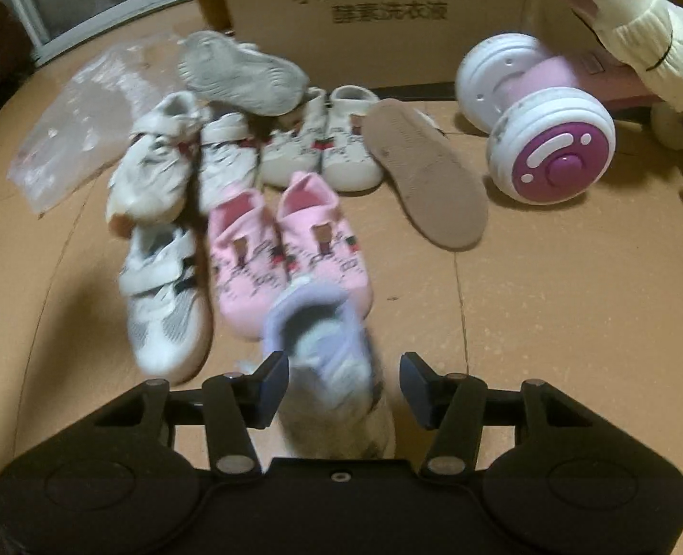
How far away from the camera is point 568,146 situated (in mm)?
244

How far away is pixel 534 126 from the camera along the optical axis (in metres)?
0.239

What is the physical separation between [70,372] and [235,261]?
0.775 ft

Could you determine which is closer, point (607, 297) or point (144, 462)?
point (144, 462)

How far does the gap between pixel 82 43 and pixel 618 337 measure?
6.353 ft

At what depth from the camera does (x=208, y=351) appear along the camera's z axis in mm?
294

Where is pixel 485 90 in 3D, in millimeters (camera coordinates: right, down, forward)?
(156, -203, 325)

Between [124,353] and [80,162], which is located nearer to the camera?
[124,353]

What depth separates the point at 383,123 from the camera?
1.061 ft

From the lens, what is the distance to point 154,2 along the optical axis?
93.4 cm

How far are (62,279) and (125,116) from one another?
0.861 ft

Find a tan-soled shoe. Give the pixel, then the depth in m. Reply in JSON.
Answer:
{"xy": [429, 175], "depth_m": 0.300}

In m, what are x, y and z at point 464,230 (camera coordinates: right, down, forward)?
(0.107, -0.041, 0.294)

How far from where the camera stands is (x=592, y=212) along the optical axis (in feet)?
1.076

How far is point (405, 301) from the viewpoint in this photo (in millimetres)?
300

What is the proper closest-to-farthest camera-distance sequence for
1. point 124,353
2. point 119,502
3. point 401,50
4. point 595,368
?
point 119,502 → point 595,368 → point 124,353 → point 401,50

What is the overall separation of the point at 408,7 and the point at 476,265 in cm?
30.0

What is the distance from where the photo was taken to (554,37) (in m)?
0.303

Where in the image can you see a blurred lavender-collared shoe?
(326, 347)
